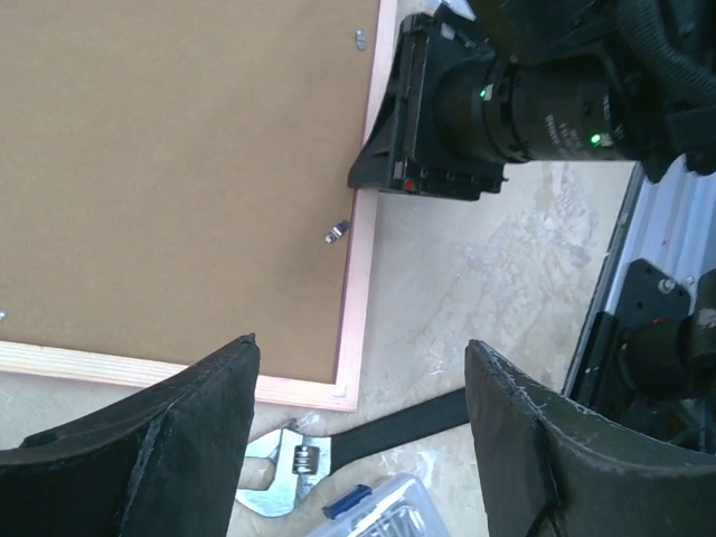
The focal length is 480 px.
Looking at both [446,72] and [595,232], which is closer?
[446,72]

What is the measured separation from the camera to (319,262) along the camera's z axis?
1.135 ft

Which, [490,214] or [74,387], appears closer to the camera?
[74,387]

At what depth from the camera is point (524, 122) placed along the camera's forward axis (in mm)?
218

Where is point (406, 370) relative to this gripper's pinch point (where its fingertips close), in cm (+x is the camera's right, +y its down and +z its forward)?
(3.4, 4.7, 19.2)

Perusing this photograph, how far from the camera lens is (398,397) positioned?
333mm

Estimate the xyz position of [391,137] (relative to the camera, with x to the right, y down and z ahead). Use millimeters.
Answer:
(21, -84, 307)

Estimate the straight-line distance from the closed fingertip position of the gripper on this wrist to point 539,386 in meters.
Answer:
0.059

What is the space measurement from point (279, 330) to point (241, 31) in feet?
0.768

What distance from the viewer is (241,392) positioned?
0.130m

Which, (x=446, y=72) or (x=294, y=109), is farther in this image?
(x=294, y=109)

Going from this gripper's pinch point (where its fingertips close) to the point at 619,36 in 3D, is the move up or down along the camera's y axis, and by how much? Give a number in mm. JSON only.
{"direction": "up", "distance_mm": 109}

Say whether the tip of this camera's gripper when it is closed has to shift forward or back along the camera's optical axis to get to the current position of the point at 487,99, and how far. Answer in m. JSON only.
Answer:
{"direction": "forward", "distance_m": 0.082}

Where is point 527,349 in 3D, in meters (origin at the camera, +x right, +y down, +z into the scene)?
(0.135, 0.065, 0.374)

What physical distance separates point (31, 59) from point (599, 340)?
1.527ft

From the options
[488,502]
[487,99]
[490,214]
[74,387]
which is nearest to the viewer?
[488,502]

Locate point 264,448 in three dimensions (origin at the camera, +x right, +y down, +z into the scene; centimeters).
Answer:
(-5.7, 11.0, 29.5)

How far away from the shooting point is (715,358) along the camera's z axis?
0.289 meters

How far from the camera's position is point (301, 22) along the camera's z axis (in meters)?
0.397

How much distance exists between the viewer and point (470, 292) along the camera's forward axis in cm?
37.6

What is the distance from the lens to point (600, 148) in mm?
196

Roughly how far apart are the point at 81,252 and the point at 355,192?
7.29 inches

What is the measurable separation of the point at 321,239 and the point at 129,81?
170mm

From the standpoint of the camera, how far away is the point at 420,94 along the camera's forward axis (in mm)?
259

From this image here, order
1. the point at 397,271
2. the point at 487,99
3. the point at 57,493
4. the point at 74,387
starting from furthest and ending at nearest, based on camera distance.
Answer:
the point at 397,271, the point at 74,387, the point at 487,99, the point at 57,493

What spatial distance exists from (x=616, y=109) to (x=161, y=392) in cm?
18.7

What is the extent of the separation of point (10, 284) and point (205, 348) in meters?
0.110
